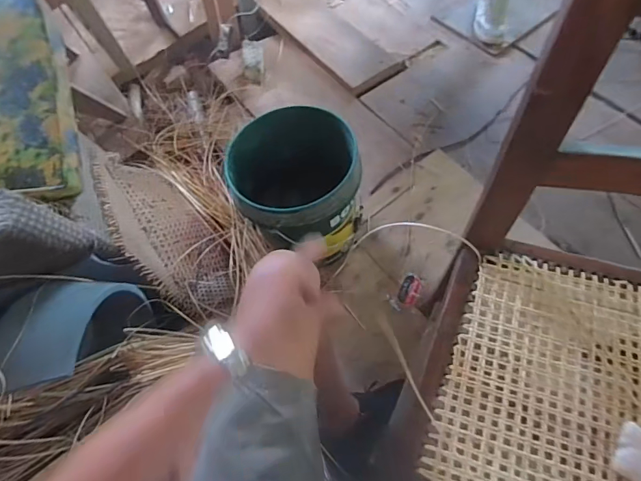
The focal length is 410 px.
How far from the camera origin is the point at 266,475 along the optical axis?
19.95 inches

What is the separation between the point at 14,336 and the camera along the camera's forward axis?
65.4 centimetres

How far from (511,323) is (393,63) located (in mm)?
1061

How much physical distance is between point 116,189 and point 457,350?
83.2 centimetres

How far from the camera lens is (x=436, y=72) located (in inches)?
54.07

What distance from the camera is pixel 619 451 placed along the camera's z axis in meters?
0.509

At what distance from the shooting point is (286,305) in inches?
18.71

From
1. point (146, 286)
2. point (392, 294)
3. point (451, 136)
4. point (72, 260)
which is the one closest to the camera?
point (72, 260)

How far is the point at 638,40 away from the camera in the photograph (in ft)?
4.340

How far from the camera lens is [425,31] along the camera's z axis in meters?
1.473

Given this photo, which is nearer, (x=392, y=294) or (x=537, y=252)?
(x=537, y=252)

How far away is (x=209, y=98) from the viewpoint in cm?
142.6

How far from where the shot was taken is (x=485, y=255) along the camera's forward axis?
62.8cm

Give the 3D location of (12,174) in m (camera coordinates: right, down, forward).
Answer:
(-0.561, -0.121, 0.718)

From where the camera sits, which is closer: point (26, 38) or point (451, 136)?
point (26, 38)

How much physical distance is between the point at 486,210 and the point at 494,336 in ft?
0.562

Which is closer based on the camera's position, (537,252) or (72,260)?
(537,252)

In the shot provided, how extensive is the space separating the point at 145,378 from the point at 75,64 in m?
1.278

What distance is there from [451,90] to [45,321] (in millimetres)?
1239

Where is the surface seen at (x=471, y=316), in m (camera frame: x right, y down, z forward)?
(0.207, 0.104, 0.590)

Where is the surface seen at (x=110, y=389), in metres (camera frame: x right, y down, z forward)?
(-0.387, 0.273, 0.749)

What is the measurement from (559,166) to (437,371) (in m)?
0.290

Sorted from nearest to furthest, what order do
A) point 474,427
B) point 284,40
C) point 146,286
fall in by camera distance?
point 474,427 < point 146,286 < point 284,40
